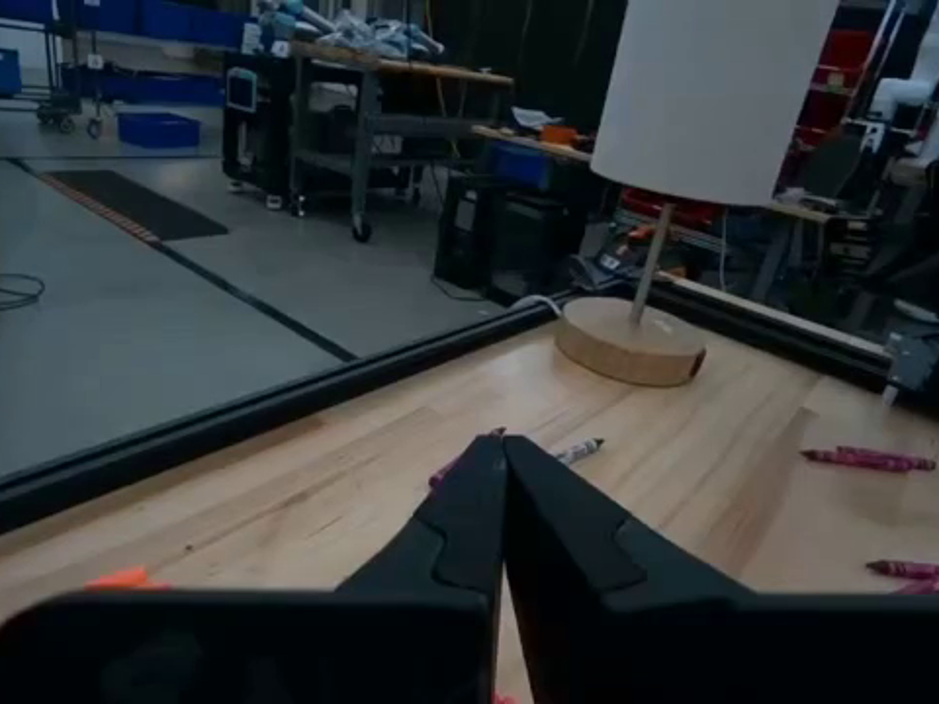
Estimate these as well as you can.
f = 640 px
What's the tool-frame vertical offset between the gripper's line and the maroon crayon at (894, 568) (inches)? Just the number. Count up as positive.
Answer: -7.7
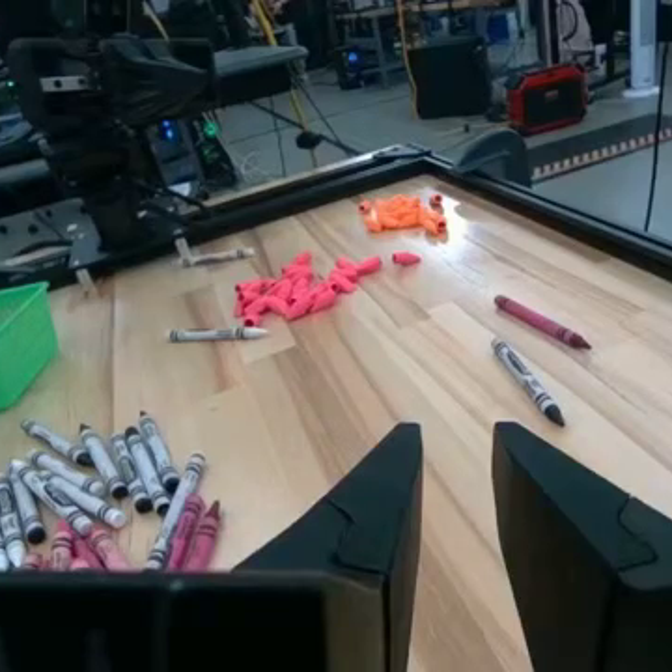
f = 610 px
What's the tool-frame vertical offset between the gripper's line and the pink crayon at (195, 504) (inches)? Just the number. Use signs: + is up.
Answer: -5.3
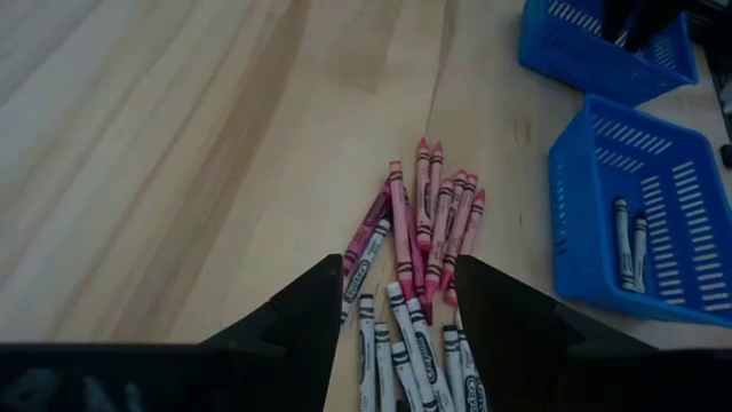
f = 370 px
What's the tool-frame vertical offset between the gripper's line and the grey-white crayon at (436, 375) (inches)? Just the number. Count up as positive.
Answer: -4.1
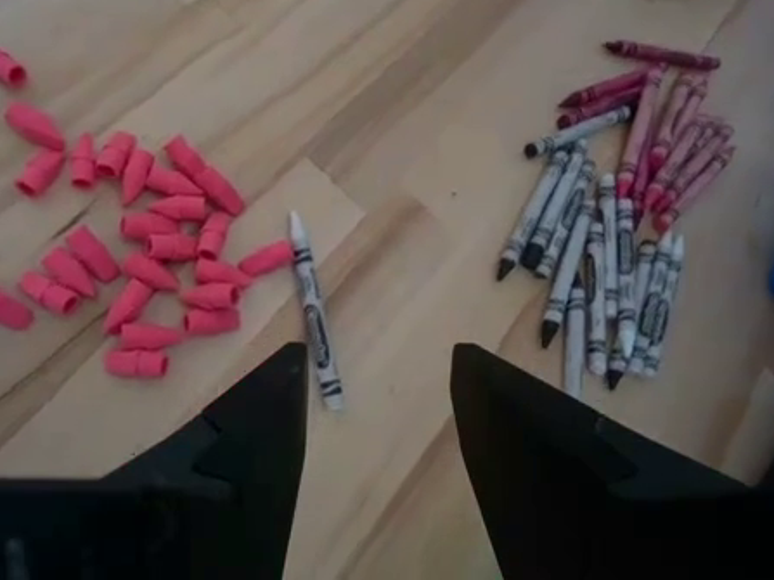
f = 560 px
What's the tool-frame vertical offset between the gripper's line and the maroon crayon at (627, 49) (inches)? Just the number. Use signs: + is up.
Answer: 2.7
